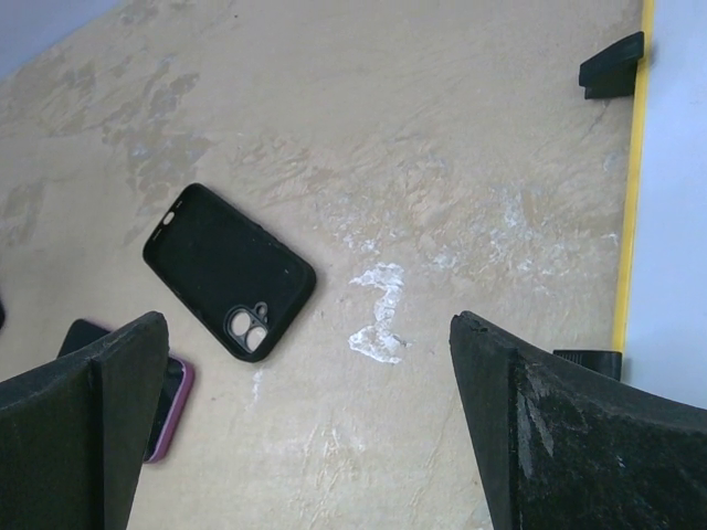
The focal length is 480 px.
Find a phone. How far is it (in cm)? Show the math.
Position in the image: (234, 275)
Edges: (193, 313), (260, 227)
Span in the image = sqrt((260 - 193)^2 + (313 - 227)^2) = 109 px
True span ≈ 7.7 cm
Depth = focal length * true span / span in the image = 480 * 7.7 / 109 = 33.9 cm
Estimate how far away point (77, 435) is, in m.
0.09
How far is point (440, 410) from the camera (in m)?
0.24
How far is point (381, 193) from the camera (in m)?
0.30
